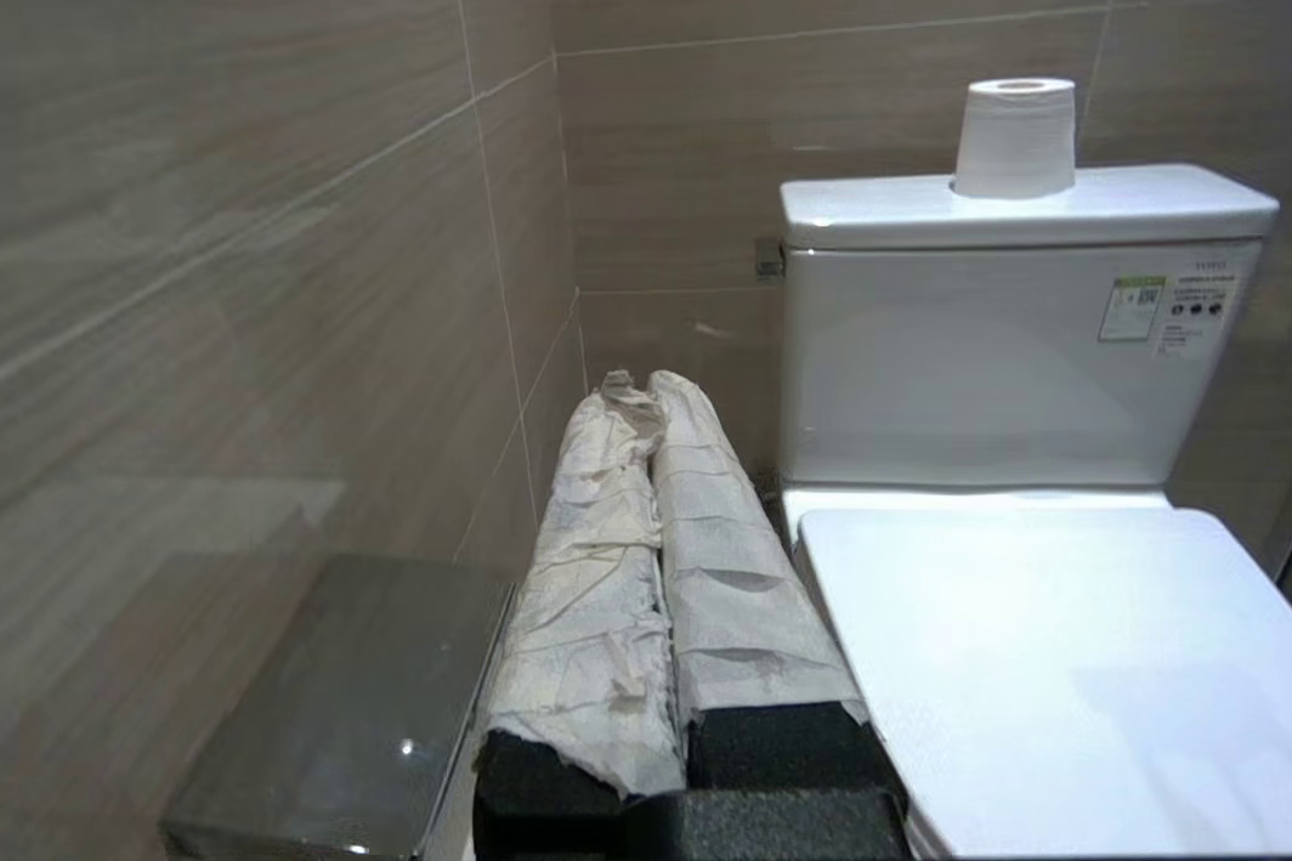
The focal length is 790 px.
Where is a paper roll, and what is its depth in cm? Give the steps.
Pixel: (1019, 113)
Edge pixels: (1013, 198), (1015, 79)
Size in pixels = sqrt((1015 - 1013)^2 + (198 - 79)^2) = 119 px
True size ≈ 10.4 cm
Depth = focal length * true size / size in pixels = 790 * 10.4 / 119 = 69.0 cm
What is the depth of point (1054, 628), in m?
0.662
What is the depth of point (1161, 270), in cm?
69.8
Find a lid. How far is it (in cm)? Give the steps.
Pixel: (1165, 202)
Edge pixels: (787, 220), (1272, 198)
Size in pixels = sqrt((1272 - 787)^2 + (220 - 198)^2) = 485 px
True size ≈ 41.2 cm
Depth = focal length * true size / size in pixels = 790 * 41.2 / 485 = 67.1 cm
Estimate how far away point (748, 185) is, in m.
0.969
